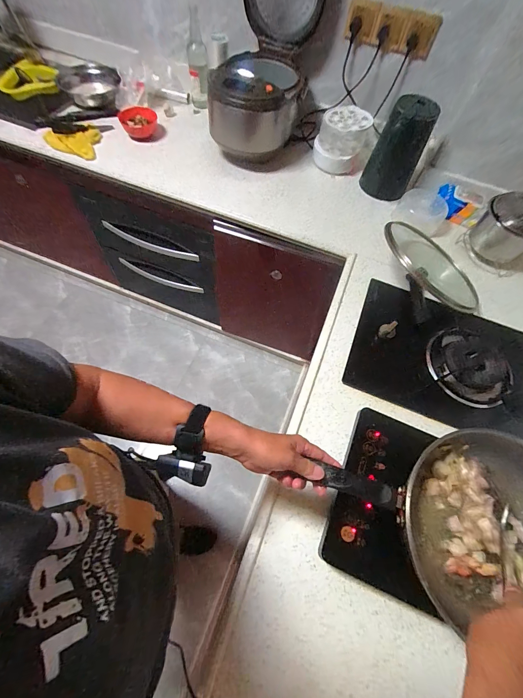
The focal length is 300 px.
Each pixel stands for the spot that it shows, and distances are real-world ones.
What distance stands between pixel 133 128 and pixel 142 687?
1.262 m

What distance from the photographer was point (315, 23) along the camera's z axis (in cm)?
90.4

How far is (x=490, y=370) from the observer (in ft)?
2.230

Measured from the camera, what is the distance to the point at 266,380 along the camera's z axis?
1494 mm

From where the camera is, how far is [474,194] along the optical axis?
93.9 centimetres

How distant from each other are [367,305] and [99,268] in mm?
1329

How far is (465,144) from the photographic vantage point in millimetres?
868

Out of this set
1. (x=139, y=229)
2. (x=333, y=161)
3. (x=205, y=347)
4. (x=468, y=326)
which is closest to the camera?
(x=468, y=326)

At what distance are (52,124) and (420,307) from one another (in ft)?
4.332

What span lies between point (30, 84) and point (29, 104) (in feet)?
0.227

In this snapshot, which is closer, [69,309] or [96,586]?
[96,586]

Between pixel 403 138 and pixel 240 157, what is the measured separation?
0.479 meters

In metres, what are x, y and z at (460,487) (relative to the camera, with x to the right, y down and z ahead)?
(0.343, 0.240, 0.522)

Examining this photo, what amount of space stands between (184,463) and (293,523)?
27.9 cm

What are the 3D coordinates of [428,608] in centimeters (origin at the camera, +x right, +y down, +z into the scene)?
(25.1, 39.0, 45.4)

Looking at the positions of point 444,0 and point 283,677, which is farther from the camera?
point 444,0

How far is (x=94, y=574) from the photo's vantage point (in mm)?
245

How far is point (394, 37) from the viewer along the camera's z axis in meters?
0.823

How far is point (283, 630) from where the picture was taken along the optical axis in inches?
19.24

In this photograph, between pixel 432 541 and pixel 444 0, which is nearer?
pixel 432 541

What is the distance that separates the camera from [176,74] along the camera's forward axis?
1047mm

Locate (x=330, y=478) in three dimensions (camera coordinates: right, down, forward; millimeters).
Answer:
(97, 180, 422)

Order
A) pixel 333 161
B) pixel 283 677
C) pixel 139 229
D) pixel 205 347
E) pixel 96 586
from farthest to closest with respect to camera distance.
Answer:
pixel 205 347, pixel 139 229, pixel 333 161, pixel 283 677, pixel 96 586
